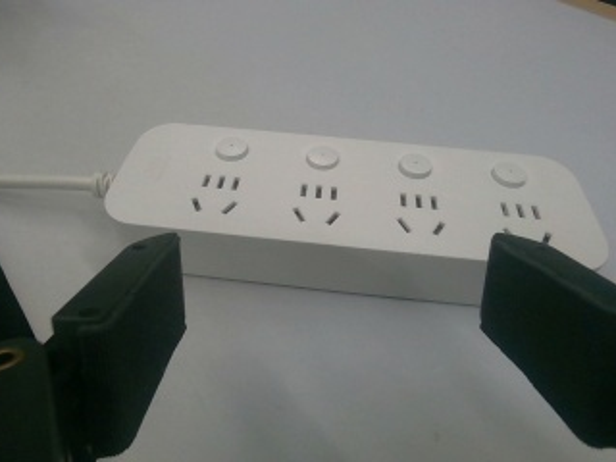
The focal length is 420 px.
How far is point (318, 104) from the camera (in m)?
0.276
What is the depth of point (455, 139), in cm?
25.7
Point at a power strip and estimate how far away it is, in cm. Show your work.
Position in the image: (318, 212)
Endpoints: (109, 192), (605, 240)
Apparent span = √((605 − 109)² + (240 − 192)²) = 498 px
Physical span ≈ 20.0 cm
Depth = focal length × physical span ÷ apparent span = 420 × 20.0 ÷ 498 = 16.9 cm
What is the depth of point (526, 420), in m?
0.149
